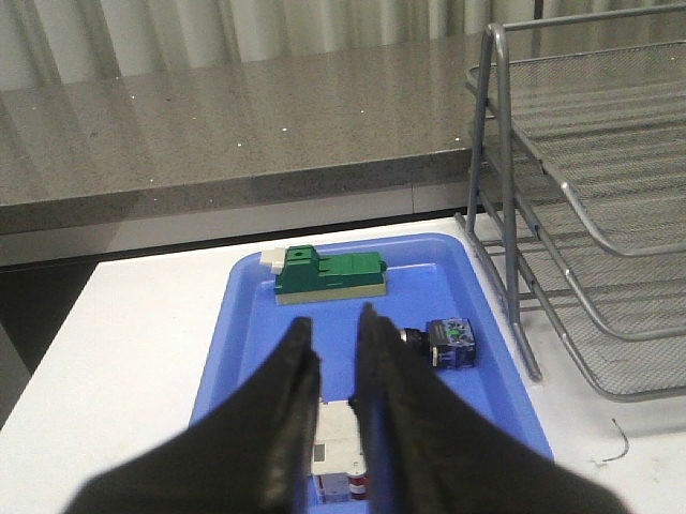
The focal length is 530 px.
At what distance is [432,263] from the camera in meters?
0.589

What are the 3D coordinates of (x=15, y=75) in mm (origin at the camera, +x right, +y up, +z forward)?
(-706, 344, 1148)

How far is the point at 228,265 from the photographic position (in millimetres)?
643

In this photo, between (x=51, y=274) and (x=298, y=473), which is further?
(x=51, y=274)

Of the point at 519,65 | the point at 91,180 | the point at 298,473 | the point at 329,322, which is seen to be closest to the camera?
the point at 298,473

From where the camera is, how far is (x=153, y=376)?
0.498 meters

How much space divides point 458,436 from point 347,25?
45.12 inches

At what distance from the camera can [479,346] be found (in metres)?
0.461

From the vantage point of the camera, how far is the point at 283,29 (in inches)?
43.83

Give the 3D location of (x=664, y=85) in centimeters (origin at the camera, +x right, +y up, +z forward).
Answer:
(34.1, 16.0, 56.8)

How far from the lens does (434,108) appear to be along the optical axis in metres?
0.766

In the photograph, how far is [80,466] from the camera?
0.423 m

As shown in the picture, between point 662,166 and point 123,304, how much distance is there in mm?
547

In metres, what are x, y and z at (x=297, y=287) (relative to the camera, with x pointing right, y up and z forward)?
(-0.048, -0.055, 0.551)

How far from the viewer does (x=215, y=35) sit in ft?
3.666

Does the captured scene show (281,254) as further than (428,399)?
Yes

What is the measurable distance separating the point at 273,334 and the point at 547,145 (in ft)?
1.027

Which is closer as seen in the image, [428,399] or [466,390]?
[428,399]

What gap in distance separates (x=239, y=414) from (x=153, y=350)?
0.493m

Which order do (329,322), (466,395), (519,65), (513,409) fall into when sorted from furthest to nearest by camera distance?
(519,65)
(329,322)
(466,395)
(513,409)

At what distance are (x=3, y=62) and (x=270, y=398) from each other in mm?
1326

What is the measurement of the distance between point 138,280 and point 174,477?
0.621 metres

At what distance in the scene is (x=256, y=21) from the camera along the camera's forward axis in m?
1.100
